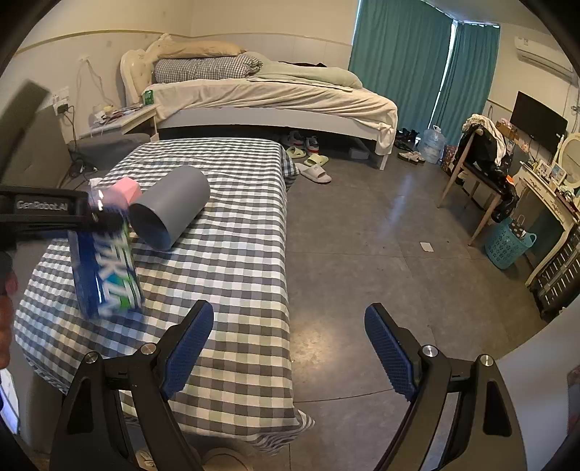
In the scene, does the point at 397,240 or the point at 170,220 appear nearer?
the point at 170,220

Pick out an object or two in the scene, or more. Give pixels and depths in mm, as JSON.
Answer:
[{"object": "pink container", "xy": [127, 190], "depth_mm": 250}, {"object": "grey cylinder", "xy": [170, 207], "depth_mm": 219}, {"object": "blue cup", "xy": [105, 272], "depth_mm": 136}, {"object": "floor", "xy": [363, 236], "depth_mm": 1108}]

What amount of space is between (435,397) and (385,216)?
134.3cm

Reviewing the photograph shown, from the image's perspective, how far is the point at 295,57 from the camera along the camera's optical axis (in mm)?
2131

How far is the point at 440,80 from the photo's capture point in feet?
7.143

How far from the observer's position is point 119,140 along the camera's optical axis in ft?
2.344

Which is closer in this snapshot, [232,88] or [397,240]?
[397,240]

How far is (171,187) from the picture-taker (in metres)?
0.230

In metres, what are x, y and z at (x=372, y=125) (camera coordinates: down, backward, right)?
(-0.880, -1.423, 0.617)

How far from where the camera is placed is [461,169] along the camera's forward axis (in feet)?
4.509

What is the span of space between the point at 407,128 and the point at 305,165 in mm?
2536

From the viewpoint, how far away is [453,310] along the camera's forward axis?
816mm

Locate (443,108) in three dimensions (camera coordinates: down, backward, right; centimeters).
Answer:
(-209.1, -239.2, 239.4)

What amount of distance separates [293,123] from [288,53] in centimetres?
168.7

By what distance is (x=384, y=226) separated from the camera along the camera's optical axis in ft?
3.887

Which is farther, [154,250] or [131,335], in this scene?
[154,250]

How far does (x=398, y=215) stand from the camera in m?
1.281

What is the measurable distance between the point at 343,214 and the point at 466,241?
0.954 meters
